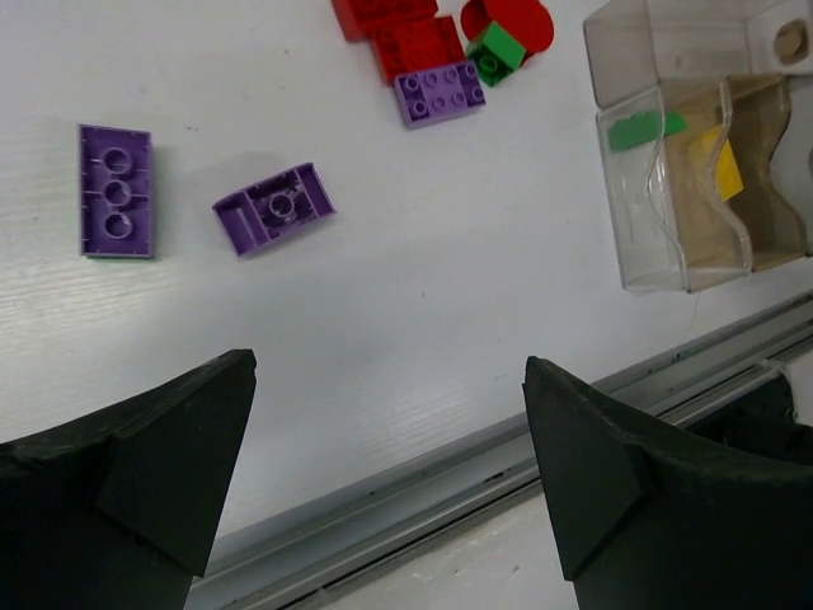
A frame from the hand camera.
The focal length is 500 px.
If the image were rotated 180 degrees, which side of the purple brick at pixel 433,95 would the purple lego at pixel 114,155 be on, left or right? Right
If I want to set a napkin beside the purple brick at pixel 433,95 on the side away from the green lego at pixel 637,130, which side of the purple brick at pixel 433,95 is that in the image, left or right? Left
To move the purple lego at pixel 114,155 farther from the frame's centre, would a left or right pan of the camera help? Right
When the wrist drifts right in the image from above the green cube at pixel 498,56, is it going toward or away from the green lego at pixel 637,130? Toward
